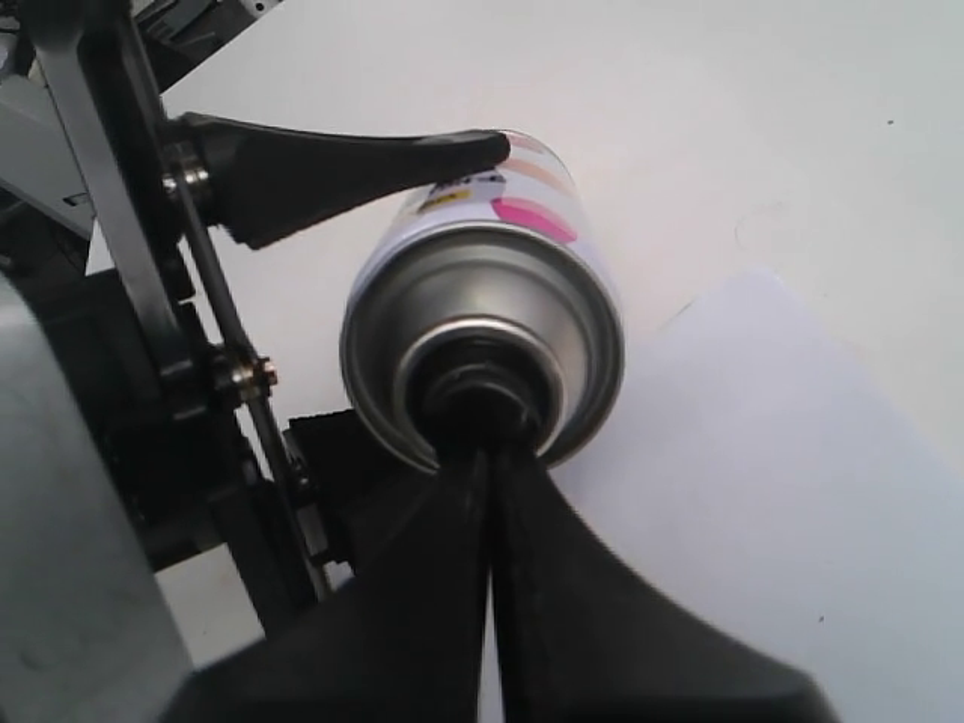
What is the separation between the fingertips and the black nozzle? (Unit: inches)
1.0
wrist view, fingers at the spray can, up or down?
up
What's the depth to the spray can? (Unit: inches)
5.5
